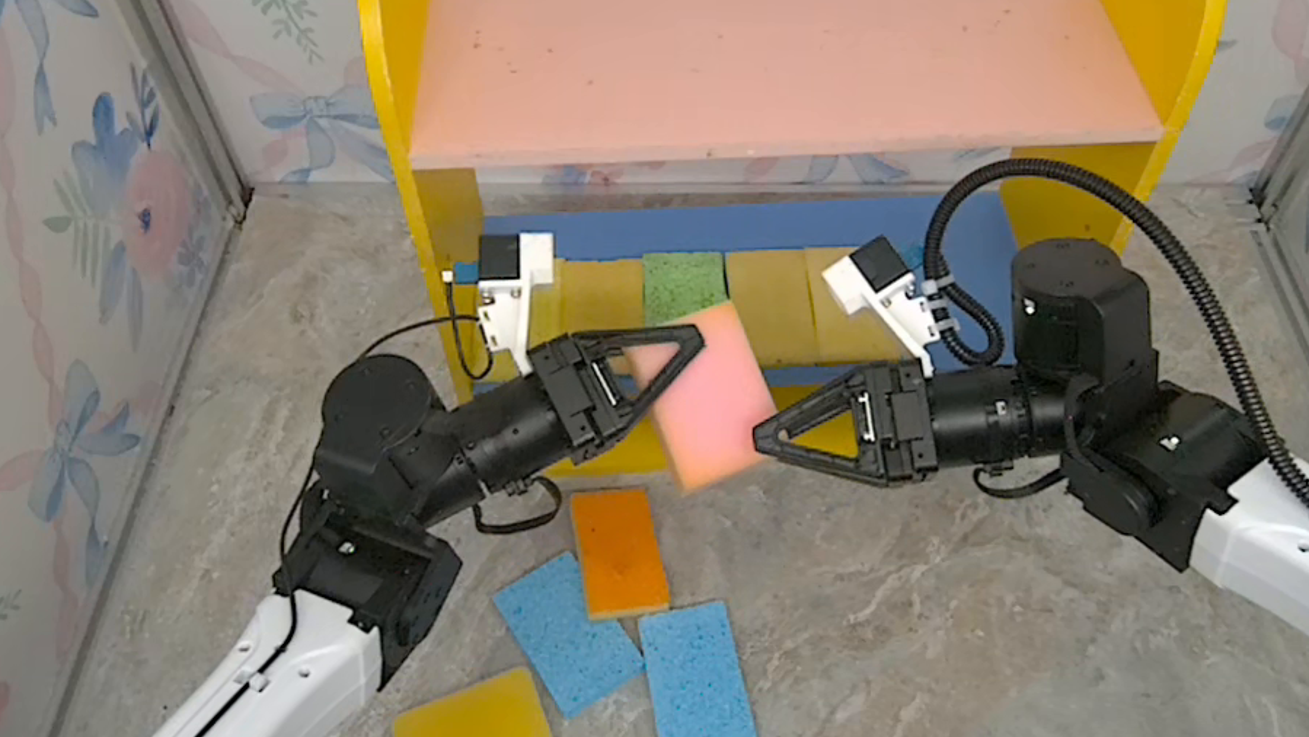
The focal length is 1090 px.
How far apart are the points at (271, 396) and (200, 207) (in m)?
0.289
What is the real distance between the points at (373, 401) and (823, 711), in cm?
49.7
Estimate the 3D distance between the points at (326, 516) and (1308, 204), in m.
1.104
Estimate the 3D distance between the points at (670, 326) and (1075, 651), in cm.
49.0
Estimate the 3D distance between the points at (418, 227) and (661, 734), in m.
0.432
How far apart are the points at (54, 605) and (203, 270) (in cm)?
40.7
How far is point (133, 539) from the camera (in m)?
1.015
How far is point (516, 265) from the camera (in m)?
0.657
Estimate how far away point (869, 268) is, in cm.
65.8
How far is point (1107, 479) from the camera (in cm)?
56.3
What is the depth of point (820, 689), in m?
0.884
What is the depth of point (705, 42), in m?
0.759
